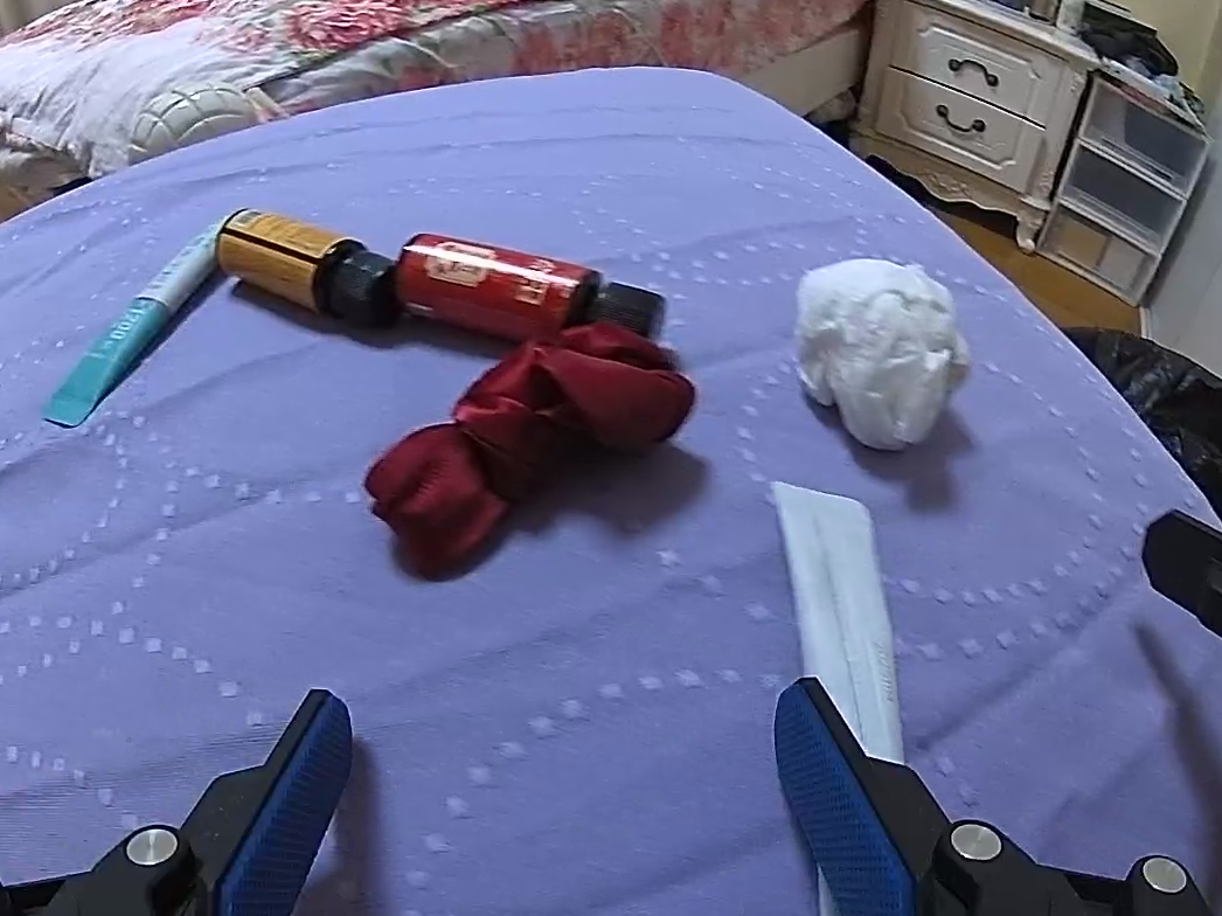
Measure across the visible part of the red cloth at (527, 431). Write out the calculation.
Actual span ≈ 6.8 cm
Edges: (384, 520), (662, 350)
Span in pixels = √((662 - 384)² + (520 - 350)²) = 326 px
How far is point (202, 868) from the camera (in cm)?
6.9
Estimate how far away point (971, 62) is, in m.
1.186
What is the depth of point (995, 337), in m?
0.190
